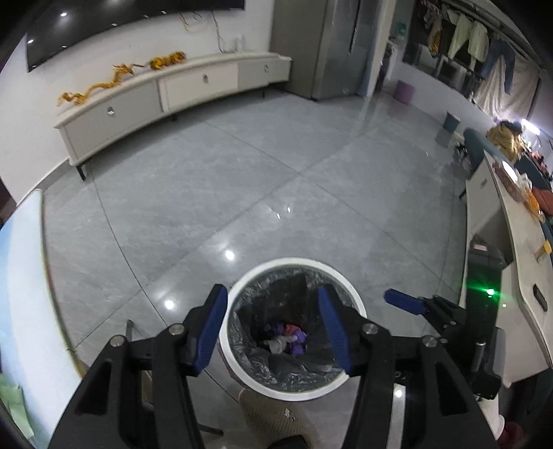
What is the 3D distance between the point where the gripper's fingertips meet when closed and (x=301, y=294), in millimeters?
278

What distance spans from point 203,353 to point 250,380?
245 millimetres

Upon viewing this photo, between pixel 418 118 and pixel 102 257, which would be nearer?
pixel 102 257

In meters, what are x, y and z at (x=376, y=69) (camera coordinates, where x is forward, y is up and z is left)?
(1.781, 1.985, -1.252)

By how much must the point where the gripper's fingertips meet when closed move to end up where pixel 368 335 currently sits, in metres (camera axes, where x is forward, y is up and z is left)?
(-0.061, -0.006, -0.037)

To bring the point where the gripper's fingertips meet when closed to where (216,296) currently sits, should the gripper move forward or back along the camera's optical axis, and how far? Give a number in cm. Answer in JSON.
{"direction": "back", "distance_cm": 2.5}

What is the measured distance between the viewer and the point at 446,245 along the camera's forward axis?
0.788 meters

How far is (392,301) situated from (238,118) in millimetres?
1397

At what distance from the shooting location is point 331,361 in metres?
0.285

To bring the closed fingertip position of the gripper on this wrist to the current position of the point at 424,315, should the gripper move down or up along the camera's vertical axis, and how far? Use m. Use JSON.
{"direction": "down", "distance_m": 0.054}

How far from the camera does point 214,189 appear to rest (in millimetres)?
836

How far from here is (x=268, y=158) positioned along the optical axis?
995 mm

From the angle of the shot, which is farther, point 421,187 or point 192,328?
point 421,187

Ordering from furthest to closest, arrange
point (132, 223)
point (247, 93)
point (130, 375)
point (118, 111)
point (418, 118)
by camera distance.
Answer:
point (418, 118) → point (247, 93) → point (118, 111) → point (132, 223) → point (130, 375)

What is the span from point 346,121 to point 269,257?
4.448ft

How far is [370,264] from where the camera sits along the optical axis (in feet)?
2.267

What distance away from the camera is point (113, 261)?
596 millimetres

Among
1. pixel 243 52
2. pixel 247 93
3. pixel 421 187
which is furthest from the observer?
pixel 247 93

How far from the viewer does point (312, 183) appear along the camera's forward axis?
0.910 m

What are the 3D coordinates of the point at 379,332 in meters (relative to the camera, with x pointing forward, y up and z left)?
(0.071, -0.040, -0.042)

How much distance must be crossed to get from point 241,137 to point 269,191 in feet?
1.556

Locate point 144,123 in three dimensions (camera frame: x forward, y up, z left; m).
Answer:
(0.961, 0.649, 0.761)

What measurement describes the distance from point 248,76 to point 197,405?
1.851 m

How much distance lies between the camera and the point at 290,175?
92.6 centimetres

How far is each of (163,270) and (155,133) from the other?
3.216 ft

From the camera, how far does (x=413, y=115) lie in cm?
213.5

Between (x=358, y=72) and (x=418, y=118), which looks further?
(x=418, y=118)
